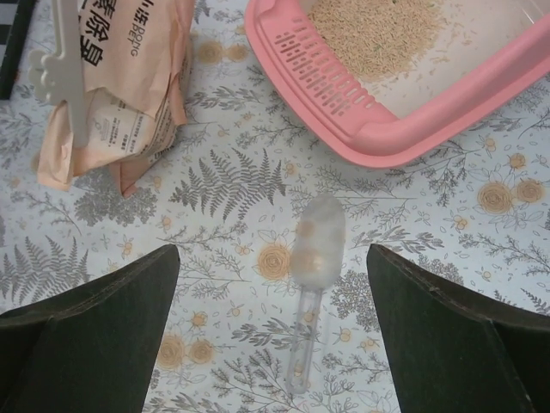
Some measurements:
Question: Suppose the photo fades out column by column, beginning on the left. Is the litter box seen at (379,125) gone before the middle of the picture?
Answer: no

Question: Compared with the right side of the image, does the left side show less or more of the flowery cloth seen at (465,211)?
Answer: less

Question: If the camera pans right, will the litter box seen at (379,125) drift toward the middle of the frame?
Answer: yes

